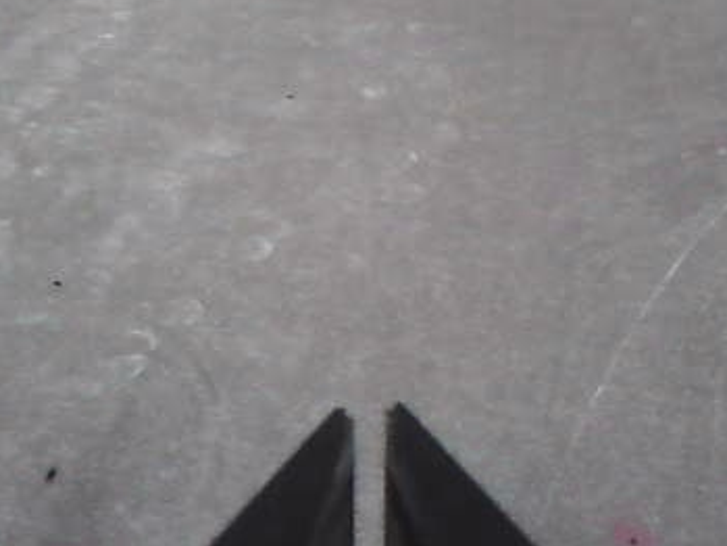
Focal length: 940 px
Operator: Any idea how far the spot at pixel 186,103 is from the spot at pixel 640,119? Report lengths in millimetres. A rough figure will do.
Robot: about 215mm
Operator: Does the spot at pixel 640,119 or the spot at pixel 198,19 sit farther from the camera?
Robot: the spot at pixel 198,19
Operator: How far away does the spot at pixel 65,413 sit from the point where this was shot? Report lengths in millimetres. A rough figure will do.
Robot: about 283mm
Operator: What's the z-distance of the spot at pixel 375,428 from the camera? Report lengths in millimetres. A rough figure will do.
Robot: about 282mm
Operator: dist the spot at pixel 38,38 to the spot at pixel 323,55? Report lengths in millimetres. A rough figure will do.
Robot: about 154mm
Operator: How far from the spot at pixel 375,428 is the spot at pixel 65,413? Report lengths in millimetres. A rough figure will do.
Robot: about 92mm
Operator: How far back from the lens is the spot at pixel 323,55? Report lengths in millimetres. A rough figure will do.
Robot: about 489mm
